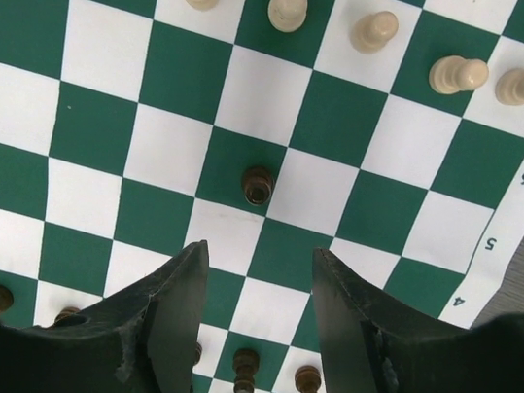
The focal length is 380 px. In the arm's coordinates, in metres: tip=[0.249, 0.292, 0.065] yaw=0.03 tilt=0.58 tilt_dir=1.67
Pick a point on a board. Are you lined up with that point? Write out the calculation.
Board: pixel (115, 108)
Spot straight below the gripper: (264, 217)
Gap right in the picture ≈ -0.070 m
Gap up in the picture ≈ 0.054 m
Picture right, in the arm's axes = (cos(yaw), sin(yaw)) = (cos(0.03), sin(0.03)) = (1.000, 0.030)
Picture up, in the arm's axes = (-sin(yaw), cos(yaw)) = (-0.030, 1.000)
Move = gap right * picture right + gap up * picture up = -0.070 * (1.000, 0.030) + 0.054 * (-0.030, 1.000) = (-0.072, 0.052) m
Target = tip + move = (0.249, 0.292) + (-0.072, 0.052) = (0.177, 0.344) m
Length of the move = sqrt((-0.072)^2 + 0.052^2) = 0.089 m
Lined up (within 0.02 m)? 0.089 >= 0.02, so no
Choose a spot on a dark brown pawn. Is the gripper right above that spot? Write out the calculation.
Dark brown pawn: pixel (245, 358)
Spot straight below the gripper: (264, 217)
Gap right in the picture ≈ -0.011 m
Gap up in the picture ≈ -0.084 m
Picture right, in the arm's axes = (cos(yaw), sin(yaw)) = (cos(0.03), sin(0.03)) = (1.000, 0.030)
Picture up, in the arm's axes = (-sin(yaw), cos(yaw)) = (-0.030, 1.000)
Move = gap right * picture right + gap up * picture up = -0.011 * (1.000, 0.030) + (-0.084) * (-0.030, 1.000) = (-0.008, -0.084) m
Target = tip + move = (0.249, 0.292) + (-0.008, -0.084) = (0.241, 0.208) m
Length of the move = sqrt((-0.008)^2 + (-0.084)^2) = 0.084 m
Lined up (within 0.02 m)? 0.084 >= 0.02, so no
